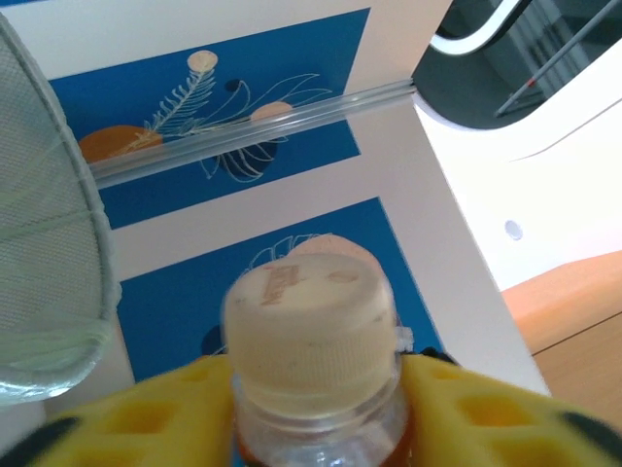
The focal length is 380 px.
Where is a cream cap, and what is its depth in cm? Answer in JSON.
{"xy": [309, 318], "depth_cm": 6.4}
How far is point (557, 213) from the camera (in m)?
1.857
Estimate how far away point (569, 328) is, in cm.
110.1
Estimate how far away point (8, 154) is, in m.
0.300
